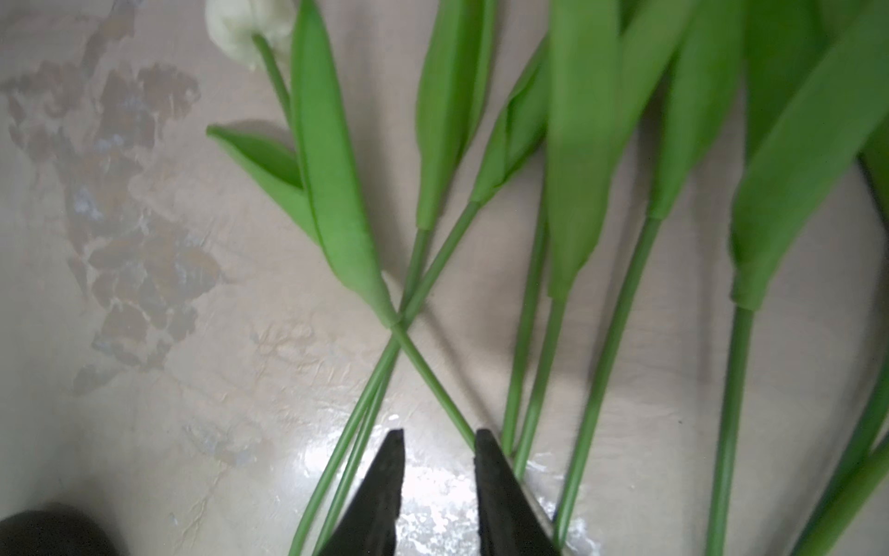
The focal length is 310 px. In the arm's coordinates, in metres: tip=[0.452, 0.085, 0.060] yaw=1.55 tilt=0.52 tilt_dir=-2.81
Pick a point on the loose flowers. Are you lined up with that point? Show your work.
Loose flowers: at (337, 192)
Where the gripper would land: (454, 403)
Error right in the picture ≈ -0.042 m
Error up in the picture ≈ 0.080 m
Picture right, in the arm's axes = (cos(yaw), sin(yaw)) = (cos(1.55), sin(1.55)) = (0.021, 1.000)
Picture up, in the arm's axes = (-sin(yaw), cos(yaw)) = (-1.000, 0.021)
Move = error right * picture right + error up * picture up = -0.042 * (0.021, 1.000) + 0.080 * (-1.000, 0.021) = (-0.081, -0.040) m
New position = tip + move = (0.452, 0.085) + (-0.081, -0.040) = (0.371, 0.045) m
Length of the move = sqrt((-0.081)^2 + (-0.040)^2) = 0.090 m
Lined up (within 0.02 m)? 0.090 >= 0.02, so no
